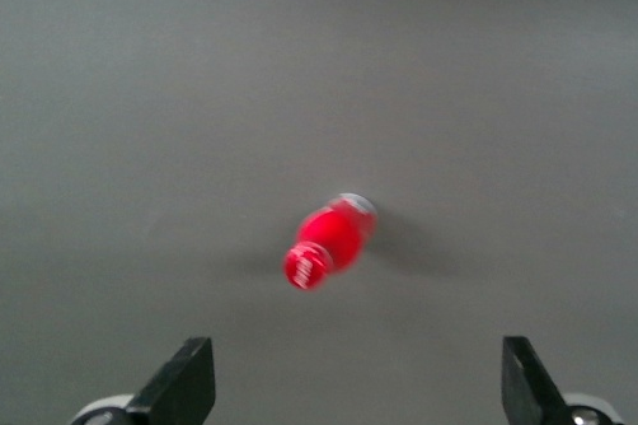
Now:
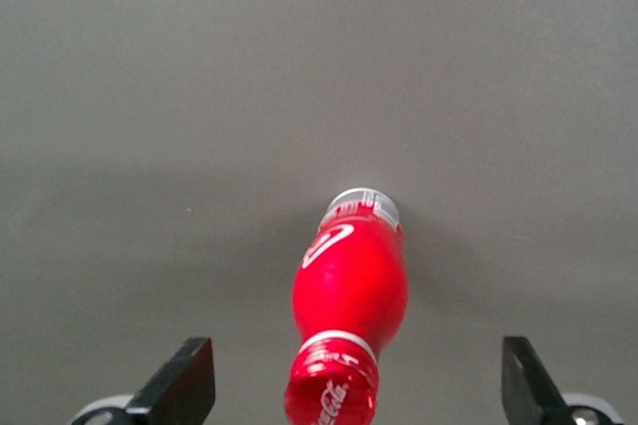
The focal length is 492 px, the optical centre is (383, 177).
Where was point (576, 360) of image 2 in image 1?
[489, 297]
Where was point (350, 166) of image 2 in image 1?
[326, 180]
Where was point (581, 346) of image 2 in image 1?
[491, 287]
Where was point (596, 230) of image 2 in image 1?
[489, 207]
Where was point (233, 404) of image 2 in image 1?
[268, 341]
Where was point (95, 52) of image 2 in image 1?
[175, 128]
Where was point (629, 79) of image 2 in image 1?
[494, 108]
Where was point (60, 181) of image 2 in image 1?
[158, 205]
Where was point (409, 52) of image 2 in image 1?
[354, 108]
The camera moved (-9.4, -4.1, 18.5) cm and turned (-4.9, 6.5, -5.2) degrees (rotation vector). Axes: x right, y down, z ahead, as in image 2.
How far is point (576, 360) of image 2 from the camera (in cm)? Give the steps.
Match in image 1: (489, 297)
Lens distortion: small
Without the rotation = (489, 297) rotated by (4.9, -6.5, 5.2) degrees = (421, 258)
Shift in x = 421 − 576 = -155 px
Pixels from centre = 421 − 383 = 38 px
Depth = (focal length × move right − pixels from centre × move ahead) / shift = (492 × (-9.4) − 38 × 18.5) / (-155) = (-4624.8 − 703) / (-155) = -5327.8 / (-155) = 34.4 cm
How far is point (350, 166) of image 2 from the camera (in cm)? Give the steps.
Match in image 1: (326, 180)
Lens distortion: small
Without the rotation = (326, 180) rotated by (4.9, -6.5, 5.2) degrees = (270, 130)
Shift in x = 270 − 350 = -80 px
Pixels from centre = 270 − 383 = -113 px
Depth = (focal length × move right − pixels from centre × move ahead) / shift = (492 × (-9.4) − (-113) × 18.5) / (-80) = (-4624.8 − (-2090.5)) / (-80) = -2534.3 / (-80) = 31.7 cm
